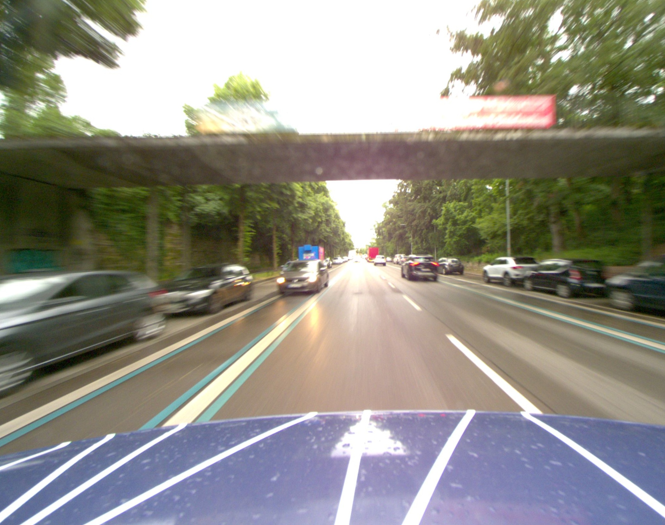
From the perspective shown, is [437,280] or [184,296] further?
[437,280]

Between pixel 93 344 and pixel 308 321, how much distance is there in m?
4.20

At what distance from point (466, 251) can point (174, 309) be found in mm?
35745

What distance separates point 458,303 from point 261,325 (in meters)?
6.54

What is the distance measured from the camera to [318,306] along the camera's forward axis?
1057 centimetres

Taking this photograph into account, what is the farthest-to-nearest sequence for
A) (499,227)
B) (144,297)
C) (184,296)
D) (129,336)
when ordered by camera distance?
1. (499,227)
2. (184,296)
3. (144,297)
4. (129,336)

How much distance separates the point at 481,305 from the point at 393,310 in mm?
3184

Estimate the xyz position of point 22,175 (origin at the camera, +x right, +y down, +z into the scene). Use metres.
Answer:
(-10.45, -3.00, 11.90)

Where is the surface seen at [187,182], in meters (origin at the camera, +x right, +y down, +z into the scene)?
(-5.55, -3.15, 12.80)

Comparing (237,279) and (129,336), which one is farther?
(237,279)

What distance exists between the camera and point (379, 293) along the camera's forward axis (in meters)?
13.1

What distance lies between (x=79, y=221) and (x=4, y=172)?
379 centimetres

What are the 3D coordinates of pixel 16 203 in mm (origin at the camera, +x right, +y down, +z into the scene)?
(-10989, -2102, 12304)

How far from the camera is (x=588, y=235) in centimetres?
2019

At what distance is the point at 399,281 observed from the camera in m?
18.8

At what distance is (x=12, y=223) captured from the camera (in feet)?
39.9

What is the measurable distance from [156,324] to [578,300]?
44.2 feet

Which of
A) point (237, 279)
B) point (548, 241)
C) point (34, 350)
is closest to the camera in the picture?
point (34, 350)

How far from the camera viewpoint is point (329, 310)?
30.9 feet

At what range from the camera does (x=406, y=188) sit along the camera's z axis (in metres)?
44.2

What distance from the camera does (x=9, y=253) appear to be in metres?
12.1

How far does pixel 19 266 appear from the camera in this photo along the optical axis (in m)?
12.4

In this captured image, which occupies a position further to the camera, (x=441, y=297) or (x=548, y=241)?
(x=548, y=241)
